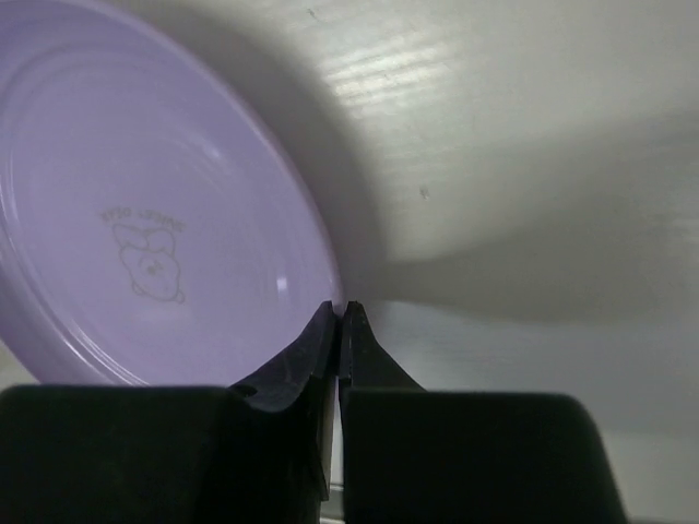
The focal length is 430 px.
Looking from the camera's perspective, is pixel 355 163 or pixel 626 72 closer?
pixel 626 72

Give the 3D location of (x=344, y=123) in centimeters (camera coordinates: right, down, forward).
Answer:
(-0.5, -4.3, 13.5)

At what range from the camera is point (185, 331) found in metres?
0.20

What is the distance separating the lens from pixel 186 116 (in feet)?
0.49

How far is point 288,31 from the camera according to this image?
129 millimetres

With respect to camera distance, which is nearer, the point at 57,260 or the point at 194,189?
the point at 194,189

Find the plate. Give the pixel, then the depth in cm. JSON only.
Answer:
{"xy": [142, 218], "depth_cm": 17.8}

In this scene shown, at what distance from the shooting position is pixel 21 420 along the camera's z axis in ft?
0.11

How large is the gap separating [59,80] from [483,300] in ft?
0.57

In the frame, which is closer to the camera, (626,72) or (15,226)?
(626,72)

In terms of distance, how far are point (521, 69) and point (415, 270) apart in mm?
69

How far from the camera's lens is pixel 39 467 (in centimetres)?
3.0

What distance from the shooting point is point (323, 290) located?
6.27 inches

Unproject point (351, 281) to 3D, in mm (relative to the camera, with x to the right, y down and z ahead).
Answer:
(-3, 8, 159)

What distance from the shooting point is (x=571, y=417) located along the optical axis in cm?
3.3

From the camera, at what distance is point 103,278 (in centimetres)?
20.3

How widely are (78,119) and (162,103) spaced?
4.4cm

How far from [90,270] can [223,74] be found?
0.406ft
